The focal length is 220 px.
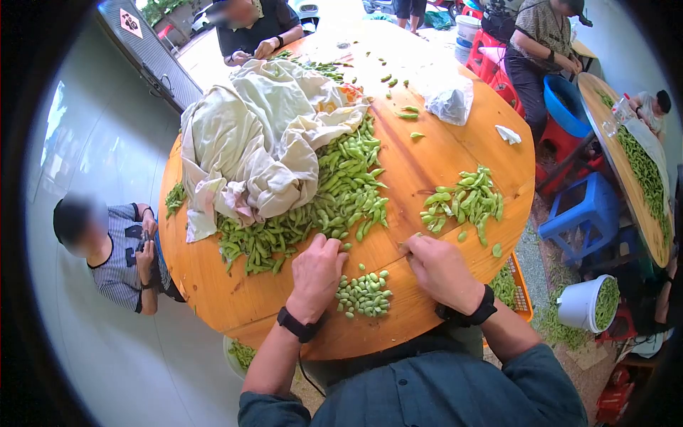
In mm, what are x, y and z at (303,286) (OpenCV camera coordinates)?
(-79, 105, 298)

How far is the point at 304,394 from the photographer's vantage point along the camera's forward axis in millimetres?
901

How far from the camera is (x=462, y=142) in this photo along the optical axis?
1.409 feet

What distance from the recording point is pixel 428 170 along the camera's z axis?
16.43 inches

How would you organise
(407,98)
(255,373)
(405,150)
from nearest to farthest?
1. (255,373)
2. (405,150)
3. (407,98)

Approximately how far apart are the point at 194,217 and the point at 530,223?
1.607m

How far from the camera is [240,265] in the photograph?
41.6cm

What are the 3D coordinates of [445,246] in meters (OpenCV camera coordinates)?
(0.121, 0.045, 0.286)

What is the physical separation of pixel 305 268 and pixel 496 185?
1.289ft

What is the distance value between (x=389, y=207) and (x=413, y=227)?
0.060 meters

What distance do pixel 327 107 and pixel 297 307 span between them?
0.410 meters

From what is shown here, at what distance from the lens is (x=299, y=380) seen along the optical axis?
92.2 cm

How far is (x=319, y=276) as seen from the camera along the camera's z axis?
0.982 feet

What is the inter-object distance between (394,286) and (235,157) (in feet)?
1.258

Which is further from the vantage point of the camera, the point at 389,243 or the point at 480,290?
the point at 389,243

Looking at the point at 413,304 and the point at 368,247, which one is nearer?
the point at 413,304

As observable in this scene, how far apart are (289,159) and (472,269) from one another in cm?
37.3

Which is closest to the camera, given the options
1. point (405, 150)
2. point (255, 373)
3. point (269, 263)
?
point (255, 373)

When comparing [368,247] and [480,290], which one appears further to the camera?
[368,247]

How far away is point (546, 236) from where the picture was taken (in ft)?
3.277

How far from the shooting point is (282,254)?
16.13 inches

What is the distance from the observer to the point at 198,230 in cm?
45.7

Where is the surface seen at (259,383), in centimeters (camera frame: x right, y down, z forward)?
(-15.0, 25.9, 23.1)
